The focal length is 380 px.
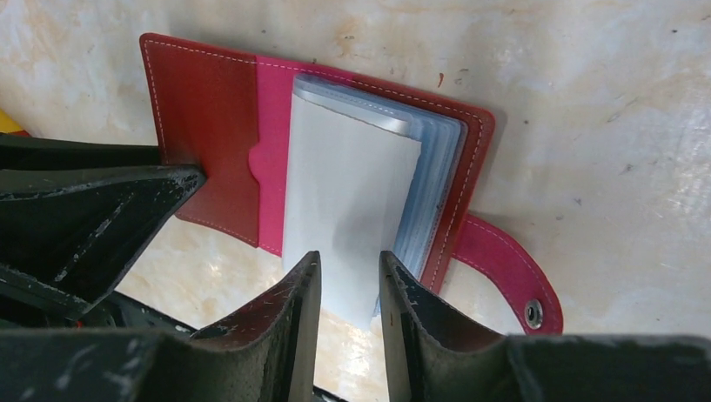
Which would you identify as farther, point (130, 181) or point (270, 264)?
point (270, 264)

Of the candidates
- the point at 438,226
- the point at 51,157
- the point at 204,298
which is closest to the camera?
the point at 438,226

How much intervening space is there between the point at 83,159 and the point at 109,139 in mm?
86

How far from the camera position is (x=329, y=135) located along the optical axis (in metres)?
0.145

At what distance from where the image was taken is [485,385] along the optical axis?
38 millimetres

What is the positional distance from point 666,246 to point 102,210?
0.216 m

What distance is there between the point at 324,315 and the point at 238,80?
132 millimetres

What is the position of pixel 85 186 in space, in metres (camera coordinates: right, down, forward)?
(-0.107, -0.006, 0.150)

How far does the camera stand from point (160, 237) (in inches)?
10.55

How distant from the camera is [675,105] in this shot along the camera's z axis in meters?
0.107

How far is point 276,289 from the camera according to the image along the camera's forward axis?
10.0 cm

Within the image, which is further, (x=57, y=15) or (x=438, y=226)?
(x=57, y=15)

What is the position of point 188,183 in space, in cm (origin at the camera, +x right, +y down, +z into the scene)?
(-8.5, -0.9, 19.2)

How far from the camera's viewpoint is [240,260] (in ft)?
0.764

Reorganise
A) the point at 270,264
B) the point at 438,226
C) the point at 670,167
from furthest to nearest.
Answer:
the point at 270,264 > the point at 438,226 > the point at 670,167

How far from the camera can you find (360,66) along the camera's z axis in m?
0.149

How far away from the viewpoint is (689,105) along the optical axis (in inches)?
4.16

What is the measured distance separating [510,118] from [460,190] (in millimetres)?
31

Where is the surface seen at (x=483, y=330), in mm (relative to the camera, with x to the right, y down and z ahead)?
(25, 25, 73)

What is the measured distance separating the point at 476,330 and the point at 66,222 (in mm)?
164

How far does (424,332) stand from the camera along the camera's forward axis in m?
0.071

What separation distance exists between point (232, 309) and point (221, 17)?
18.1cm
